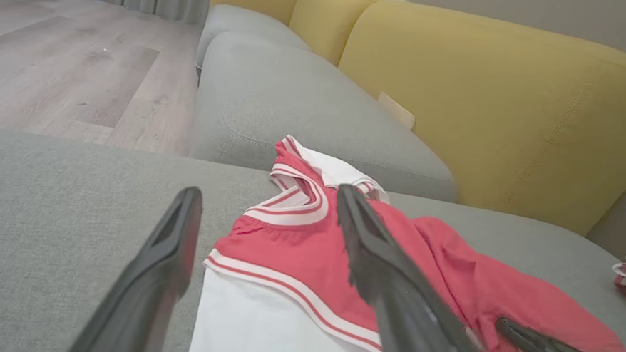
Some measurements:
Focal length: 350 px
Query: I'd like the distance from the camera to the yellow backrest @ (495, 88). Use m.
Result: 0.8
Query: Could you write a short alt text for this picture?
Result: A gripper reaches toward a red and white garment lying on a grey sofa with yellow back cushions.
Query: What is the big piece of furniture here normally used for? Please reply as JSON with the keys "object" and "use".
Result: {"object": "sofa", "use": "sitting or lounging on"}
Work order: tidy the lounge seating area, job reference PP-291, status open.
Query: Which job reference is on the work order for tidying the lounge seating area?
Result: The job reference is PP-291.
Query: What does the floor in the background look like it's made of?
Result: It looks like wood or wood-effect planks.
